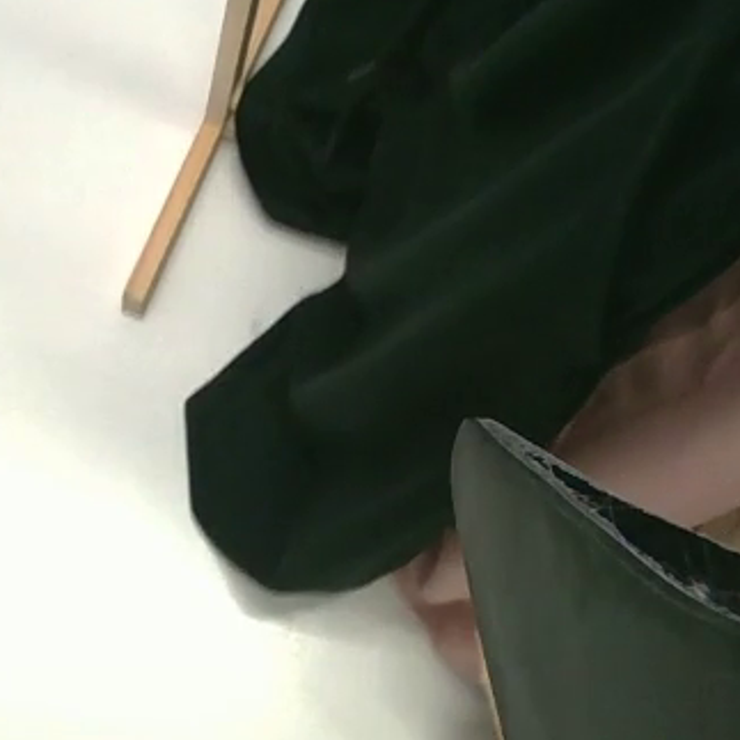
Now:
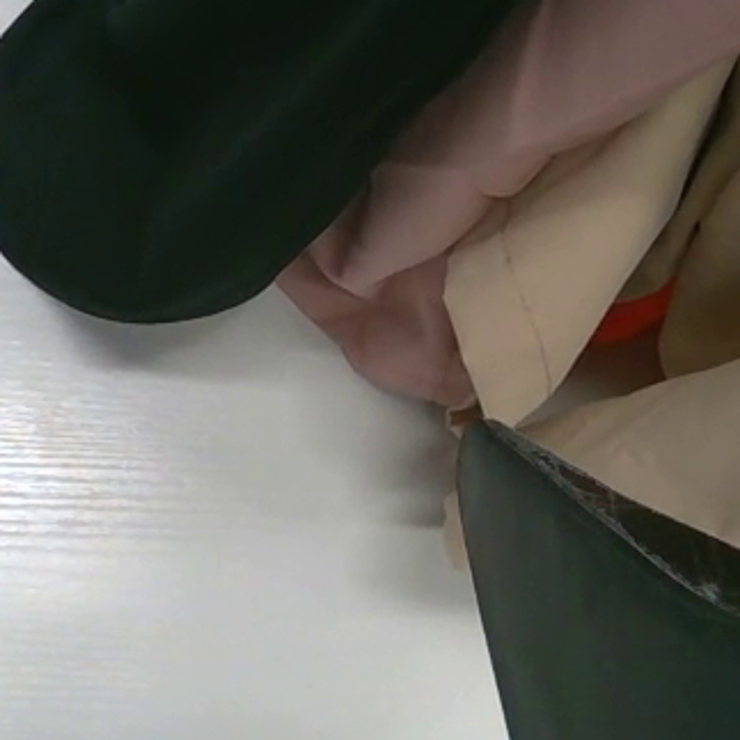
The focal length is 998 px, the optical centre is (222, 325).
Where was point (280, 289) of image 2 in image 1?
[388, 584]
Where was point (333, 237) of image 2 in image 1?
[418, 560]
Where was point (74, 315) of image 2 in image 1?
[233, 572]
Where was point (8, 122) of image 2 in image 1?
[214, 434]
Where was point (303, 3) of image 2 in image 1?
[377, 460]
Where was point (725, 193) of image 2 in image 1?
hidden
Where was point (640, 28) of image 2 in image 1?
hidden
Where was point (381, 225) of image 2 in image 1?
[444, 565]
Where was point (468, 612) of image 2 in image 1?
out of view
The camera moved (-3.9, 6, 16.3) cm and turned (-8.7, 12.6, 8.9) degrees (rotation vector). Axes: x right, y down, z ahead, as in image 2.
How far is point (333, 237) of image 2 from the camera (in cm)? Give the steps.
In image 1: (418, 560)
Lens distortion: small
Without the rotation = (418, 560) rotated by (8.7, -12.6, -8.9) degrees = (216, 386)
Shift in y = 386 - 237 = 149 px
Pixels from centre = 386 - 325 = 61 px
Depth = (focal length · move down - pixels from centre · move ahead) / shift = (998 · 6 - 61 · 16.3) / 149 = (5988 - 994.3) / 149 = 4993.7 / 149 = 33.5 cm
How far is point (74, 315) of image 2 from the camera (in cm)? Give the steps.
In image 1: (233, 572)
Lens distortion: small
Without the rotation = (233, 572) rotated by (8.7, -12.6, -8.9) degrees = (40, 431)
Shift in y = 431 - 315 = 116 px
Pixels from centre = 431 - 325 = 106 px
Depth = (focal length · move down - pixels from centre · move ahead) / shift = (998 · 6 - 106 · 16.3) / 116 = (5988 - 1727.8) / 116 = 4260.2 / 116 = 36.7 cm
